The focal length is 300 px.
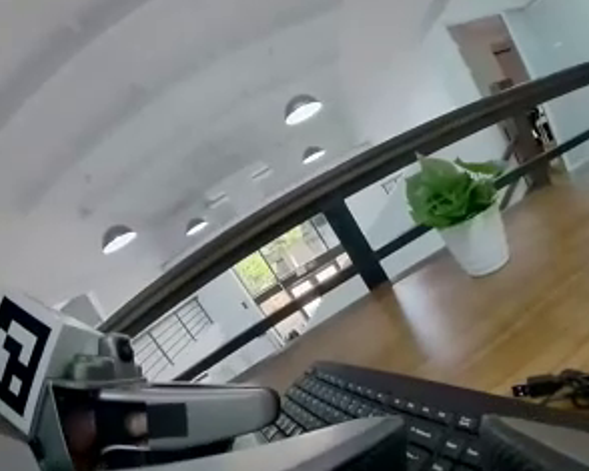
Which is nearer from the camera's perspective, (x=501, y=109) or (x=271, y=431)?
(x=271, y=431)

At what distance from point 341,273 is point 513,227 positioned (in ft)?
1.39

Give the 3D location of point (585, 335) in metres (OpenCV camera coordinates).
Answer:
(0.234, 0.083, 0.162)

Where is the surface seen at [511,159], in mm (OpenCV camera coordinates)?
(1739, -713, 2074)

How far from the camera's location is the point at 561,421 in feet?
0.35

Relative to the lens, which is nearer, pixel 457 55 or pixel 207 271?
pixel 207 271

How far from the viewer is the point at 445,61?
294.7cm

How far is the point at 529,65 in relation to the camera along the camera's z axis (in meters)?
2.79

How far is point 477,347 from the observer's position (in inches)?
10.10

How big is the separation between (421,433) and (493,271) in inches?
11.77

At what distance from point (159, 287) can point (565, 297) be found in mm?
834

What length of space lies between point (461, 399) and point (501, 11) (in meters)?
4.55

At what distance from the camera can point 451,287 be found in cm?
42.5

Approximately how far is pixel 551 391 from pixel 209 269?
0.73 metres

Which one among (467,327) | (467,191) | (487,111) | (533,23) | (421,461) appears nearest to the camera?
(421,461)

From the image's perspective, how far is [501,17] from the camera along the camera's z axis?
2844mm

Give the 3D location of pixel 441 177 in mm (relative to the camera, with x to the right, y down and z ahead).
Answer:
(198, -87, 391)

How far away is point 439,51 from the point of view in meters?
2.95

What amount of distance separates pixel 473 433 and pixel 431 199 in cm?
33.1

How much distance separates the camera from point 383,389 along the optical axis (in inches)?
10.44

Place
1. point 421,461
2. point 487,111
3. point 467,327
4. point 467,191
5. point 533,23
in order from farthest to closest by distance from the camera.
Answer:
point 533,23
point 487,111
point 467,191
point 467,327
point 421,461

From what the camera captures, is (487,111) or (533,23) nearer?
(487,111)

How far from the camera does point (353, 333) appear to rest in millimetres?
519
